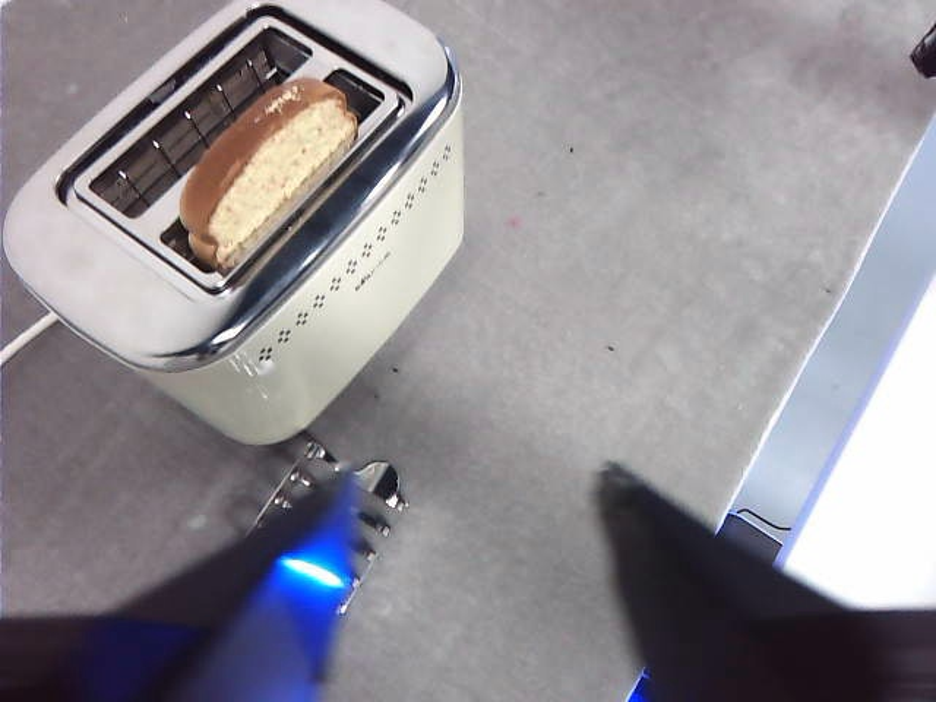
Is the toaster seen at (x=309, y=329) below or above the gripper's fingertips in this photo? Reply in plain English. In the photo, the toaster seen at (x=309, y=329) is above the gripper's fingertips.
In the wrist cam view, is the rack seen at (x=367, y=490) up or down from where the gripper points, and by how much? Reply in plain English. The up/down move of the end effector in its own frame that lines it up with the rack is 18.2cm down.
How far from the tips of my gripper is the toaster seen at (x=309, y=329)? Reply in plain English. Straight-line range from the fingertips to the toaster: 26.2cm.
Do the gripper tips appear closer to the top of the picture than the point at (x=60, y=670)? Yes.
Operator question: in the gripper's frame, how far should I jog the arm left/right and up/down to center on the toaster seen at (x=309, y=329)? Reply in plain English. Aligning the claw with the toaster seen at (x=309, y=329) in gripper coordinates takes 9.5cm left and 4.7cm down.
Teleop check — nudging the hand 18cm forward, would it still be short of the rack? Yes.
